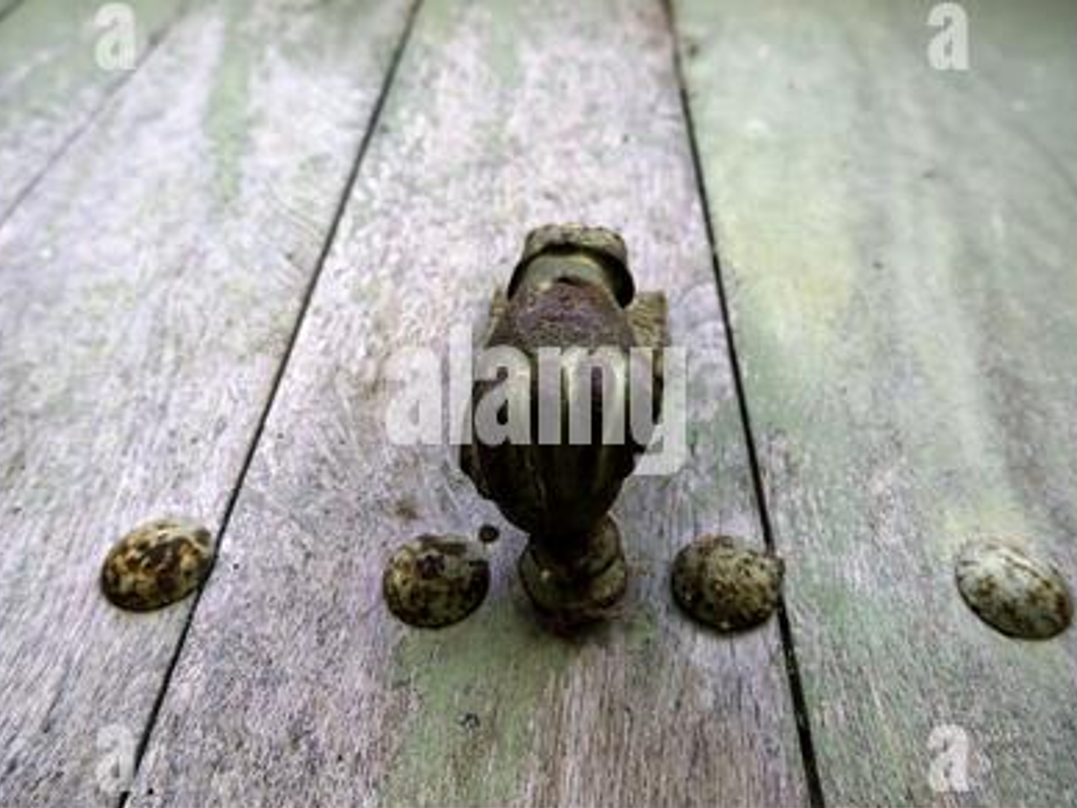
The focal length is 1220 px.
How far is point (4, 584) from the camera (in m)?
0.357
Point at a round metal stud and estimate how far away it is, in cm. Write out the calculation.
Location: (1014, 590)
Endpoints: (959, 553), (1067, 626)
Size in pixels = sqrt((1067 - 959)^2 + (626 - 553)^2) = 130 px
Physical size: about 3.9 cm
Distance from the camera = focal length * physical size / size in pixels = 1220 * 3.9 / 130 = 36.6 cm
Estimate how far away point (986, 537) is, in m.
0.387
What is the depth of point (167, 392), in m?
0.404
